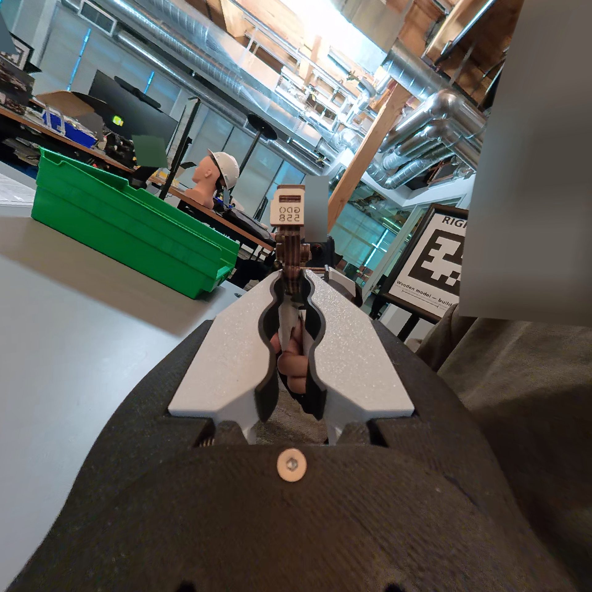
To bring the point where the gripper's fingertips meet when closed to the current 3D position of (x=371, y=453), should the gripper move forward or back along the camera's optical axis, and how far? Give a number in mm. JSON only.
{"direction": "back", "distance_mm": 101}

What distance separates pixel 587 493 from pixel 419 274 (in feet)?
1.972

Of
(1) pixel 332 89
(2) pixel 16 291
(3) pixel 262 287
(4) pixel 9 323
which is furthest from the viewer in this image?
(1) pixel 332 89

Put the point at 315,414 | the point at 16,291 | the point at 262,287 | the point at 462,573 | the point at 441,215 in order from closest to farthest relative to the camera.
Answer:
1. the point at 462,573
2. the point at 315,414
3. the point at 262,287
4. the point at 16,291
5. the point at 441,215

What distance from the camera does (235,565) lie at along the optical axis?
3.8 centimetres

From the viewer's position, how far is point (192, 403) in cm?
6.6

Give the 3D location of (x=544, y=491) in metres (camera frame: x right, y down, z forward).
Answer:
(0.161, 0.126, 0.161)

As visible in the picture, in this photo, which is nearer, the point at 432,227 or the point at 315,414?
the point at 315,414

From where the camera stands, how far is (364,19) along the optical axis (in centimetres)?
196.8

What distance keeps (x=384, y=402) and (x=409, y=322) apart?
2.316 feet

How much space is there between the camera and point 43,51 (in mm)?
4909

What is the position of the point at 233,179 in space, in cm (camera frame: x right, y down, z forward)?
(-42.0, -78.3, 167.1)

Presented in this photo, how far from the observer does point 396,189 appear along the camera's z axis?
4.184 m

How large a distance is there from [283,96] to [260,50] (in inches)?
36.03

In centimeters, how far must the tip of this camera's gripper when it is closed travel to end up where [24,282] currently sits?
28.3

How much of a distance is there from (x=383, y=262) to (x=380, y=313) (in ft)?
2.816

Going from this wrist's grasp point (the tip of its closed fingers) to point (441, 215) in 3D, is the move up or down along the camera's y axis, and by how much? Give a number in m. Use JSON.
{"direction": "up", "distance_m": 0.210}

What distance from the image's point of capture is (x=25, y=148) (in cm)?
226.1

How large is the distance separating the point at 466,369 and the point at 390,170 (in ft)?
14.060

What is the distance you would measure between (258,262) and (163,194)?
1.075 metres

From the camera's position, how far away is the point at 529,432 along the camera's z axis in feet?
0.590

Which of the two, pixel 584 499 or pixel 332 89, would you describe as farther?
pixel 332 89

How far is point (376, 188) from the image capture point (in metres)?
4.123

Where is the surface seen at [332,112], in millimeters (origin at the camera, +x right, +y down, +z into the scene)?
(610, -3098, 4183)

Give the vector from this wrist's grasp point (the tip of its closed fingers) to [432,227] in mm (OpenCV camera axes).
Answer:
(385, -179, 549)

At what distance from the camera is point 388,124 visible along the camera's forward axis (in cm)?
266.5

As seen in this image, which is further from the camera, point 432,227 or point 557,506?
point 432,227
